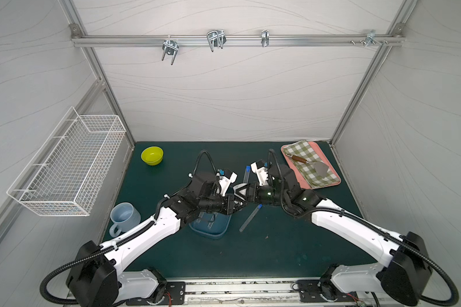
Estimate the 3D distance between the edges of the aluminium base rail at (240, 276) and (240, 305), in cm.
8.6
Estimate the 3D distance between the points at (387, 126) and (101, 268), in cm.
107.5
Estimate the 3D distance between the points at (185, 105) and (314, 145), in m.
0.756
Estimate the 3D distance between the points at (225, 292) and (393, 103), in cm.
98.2
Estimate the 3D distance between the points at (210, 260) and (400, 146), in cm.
85.0
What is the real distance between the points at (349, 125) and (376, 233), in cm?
83.2
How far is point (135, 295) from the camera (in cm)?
56.8
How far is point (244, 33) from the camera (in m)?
0.825
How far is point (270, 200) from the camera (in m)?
0.658
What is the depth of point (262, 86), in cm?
99.3
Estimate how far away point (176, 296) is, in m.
0.744
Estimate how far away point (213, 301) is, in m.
0.739
